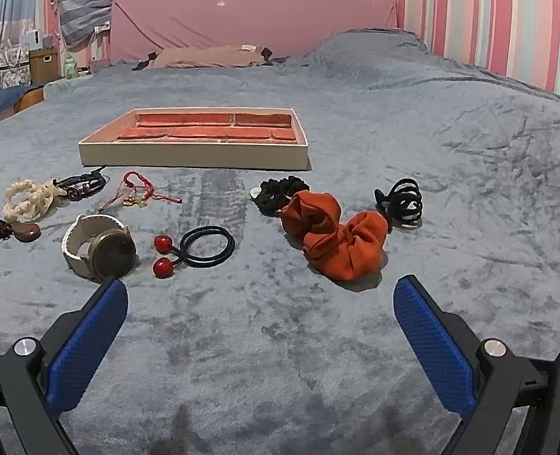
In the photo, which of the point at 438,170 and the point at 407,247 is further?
the point at 438,170

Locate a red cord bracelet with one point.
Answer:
(141, 187)

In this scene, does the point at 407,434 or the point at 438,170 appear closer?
the point at 407,434

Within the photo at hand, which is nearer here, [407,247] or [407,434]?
[407,434]

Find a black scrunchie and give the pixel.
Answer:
(279, 194)

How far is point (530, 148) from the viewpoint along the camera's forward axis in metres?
0.415

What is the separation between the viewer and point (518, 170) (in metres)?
0.398

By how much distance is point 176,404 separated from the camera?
0.153 metres

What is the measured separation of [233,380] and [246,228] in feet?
0.546

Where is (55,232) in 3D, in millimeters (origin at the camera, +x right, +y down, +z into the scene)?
(-228, 11, 273)

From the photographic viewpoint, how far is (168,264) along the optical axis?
24.6 cm

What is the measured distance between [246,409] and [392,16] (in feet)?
7.979

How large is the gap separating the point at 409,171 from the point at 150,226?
1.156ft

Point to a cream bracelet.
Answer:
(28,198)

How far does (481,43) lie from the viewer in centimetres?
113.2

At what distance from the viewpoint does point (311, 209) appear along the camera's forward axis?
245 millimetres

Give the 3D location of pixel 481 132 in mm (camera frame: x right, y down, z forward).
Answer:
(374, -161, 490)

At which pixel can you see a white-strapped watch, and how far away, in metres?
[100,246], 0.221 metres

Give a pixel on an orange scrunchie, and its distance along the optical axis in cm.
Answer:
[334, 238], 24.9 cm

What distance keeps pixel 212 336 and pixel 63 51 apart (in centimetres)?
261.7

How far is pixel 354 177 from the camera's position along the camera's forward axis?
1.366ft

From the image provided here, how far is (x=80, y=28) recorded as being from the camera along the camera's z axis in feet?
5.401
